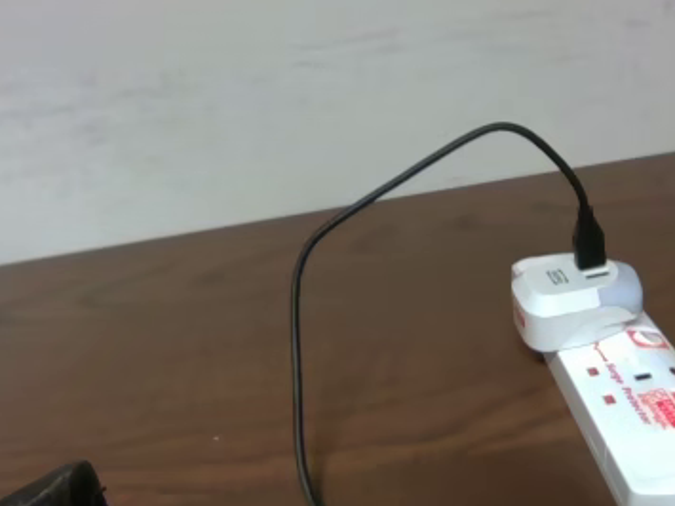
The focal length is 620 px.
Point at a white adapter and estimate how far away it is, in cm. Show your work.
Location: (573, 305)
Opposite edges: (513, 308), (642, 292)
Size in the image = √((642 - 513)² + (308 - 292)²) = 130 px
True size ≈ 6.9 cm
Distance = focal length · true size / size in the image = 620 · 6.9 / 130 = 32.9 cm
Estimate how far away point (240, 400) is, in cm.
38.2
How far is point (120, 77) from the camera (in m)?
0.539
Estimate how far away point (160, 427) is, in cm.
37.1
